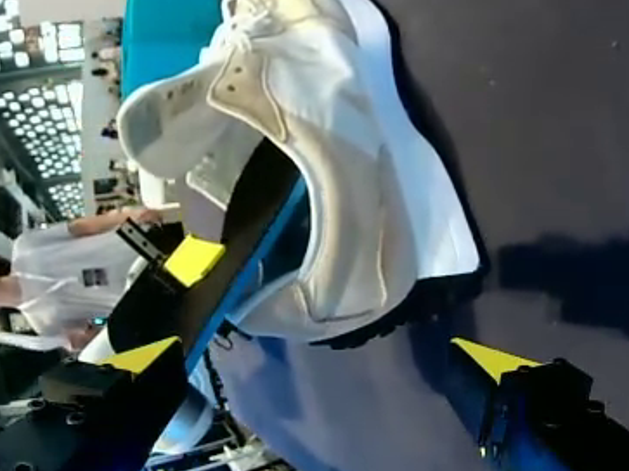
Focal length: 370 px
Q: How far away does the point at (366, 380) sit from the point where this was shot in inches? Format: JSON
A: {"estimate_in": 11.6}
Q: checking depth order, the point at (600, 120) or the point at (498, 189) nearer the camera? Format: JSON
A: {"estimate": "point at (600, 120)"}
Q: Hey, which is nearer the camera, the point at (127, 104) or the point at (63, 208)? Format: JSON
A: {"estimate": "point at (127, 104)"}
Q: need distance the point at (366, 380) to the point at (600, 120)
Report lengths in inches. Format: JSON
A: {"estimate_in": 10.3}
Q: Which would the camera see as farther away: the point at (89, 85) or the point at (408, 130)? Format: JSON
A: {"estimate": "point at (89, 85)"}
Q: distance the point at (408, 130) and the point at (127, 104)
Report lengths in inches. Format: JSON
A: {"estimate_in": 5.9}
